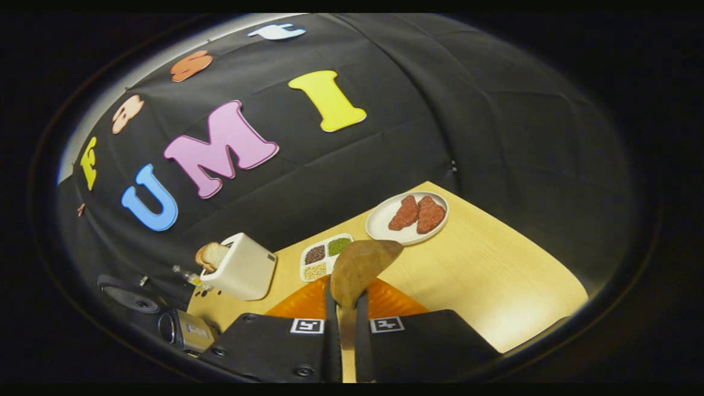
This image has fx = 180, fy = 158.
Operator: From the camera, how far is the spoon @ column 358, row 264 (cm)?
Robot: 10.2 centimetres
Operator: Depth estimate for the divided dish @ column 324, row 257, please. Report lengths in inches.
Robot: 15.7 inches
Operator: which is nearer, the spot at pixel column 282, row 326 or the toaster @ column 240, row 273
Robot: The spot at pixel column 282, row 326
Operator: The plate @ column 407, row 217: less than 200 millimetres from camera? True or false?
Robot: False
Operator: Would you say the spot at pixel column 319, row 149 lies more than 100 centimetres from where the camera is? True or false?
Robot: False
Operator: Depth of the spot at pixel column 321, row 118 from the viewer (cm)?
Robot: 46.1 centimetres
